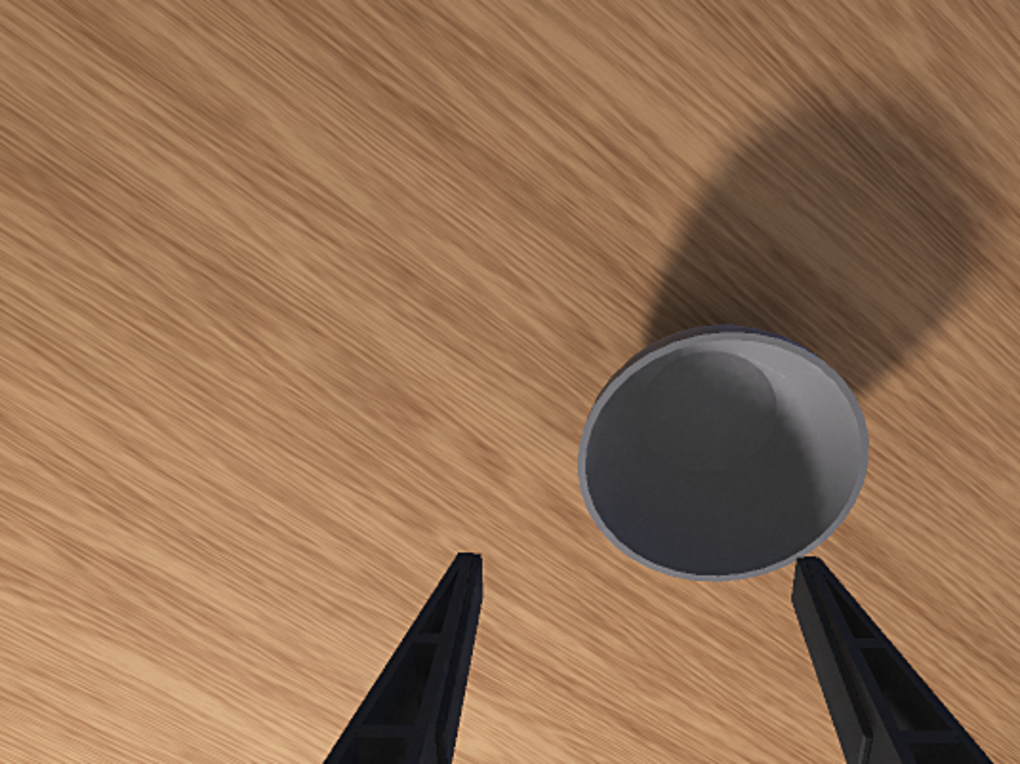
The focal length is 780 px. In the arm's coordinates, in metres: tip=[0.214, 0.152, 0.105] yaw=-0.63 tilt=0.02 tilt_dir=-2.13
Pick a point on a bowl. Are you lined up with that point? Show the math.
Bowl: pixel (721, 454)
Going straight down, the gripper lands at: (612, 258)
Offset right in the picture: about 0.050 m
Offset up in the picture: about -0.087 m
Picture right, in the arm's axes = (cos(yaw), sin(yaw)) = (cos(-0.63), sin(-0.63)) = (0.808, -0.589)
Picture up, in the arm's axes = (-sin(yaw), cos(yaw)) = (0.589, 0.808)
Move = offset right * picture right + offset up * picture up = 0.050 * (0.808, -0.589) + (-0.087) * (0.589, 0.808) = (-0.011, -0.100) m
New position = tip + move = (0.214, 0.152) + (-0.011, -0.100) = (0.203, 0.052) m
Distance to move = sqrt((-0.011)^2 + (-0.100)^2) = 0.101 m
Lined up (within 0.02 m)? 0.101 >= 0.02, so no
